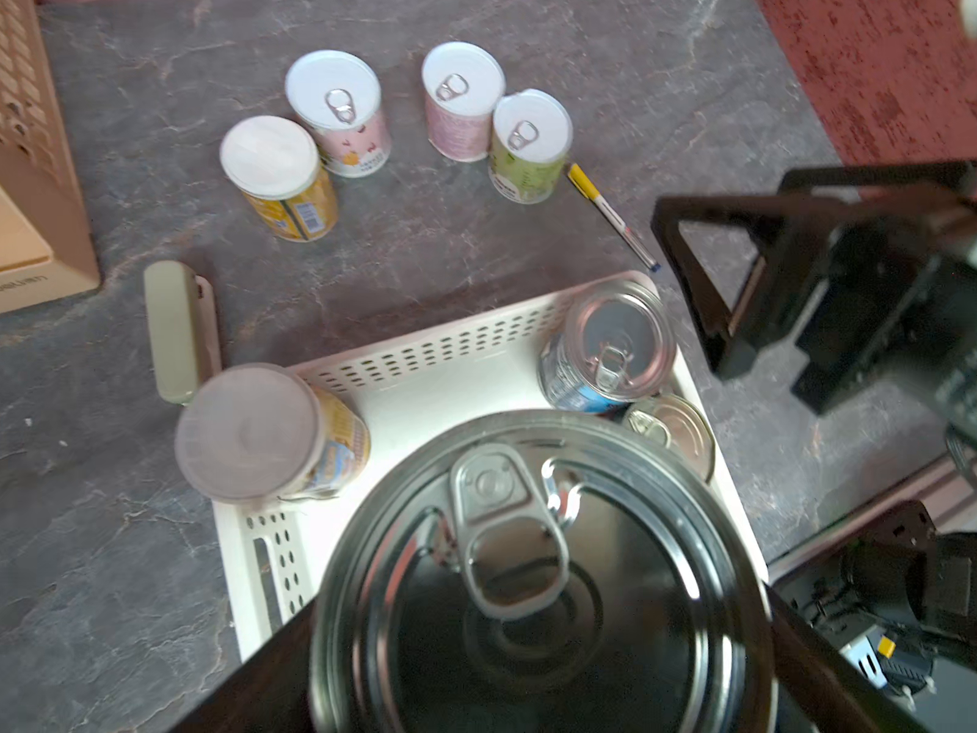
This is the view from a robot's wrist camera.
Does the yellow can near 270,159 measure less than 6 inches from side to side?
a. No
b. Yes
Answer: b
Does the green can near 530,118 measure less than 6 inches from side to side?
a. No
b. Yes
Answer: b
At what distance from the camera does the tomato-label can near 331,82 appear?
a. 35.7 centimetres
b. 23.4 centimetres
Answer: a
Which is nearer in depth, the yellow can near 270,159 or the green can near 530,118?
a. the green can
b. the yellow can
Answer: b
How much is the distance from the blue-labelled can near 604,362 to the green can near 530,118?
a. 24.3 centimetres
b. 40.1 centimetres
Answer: a
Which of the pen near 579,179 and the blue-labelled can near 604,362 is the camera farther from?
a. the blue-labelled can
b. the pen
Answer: b
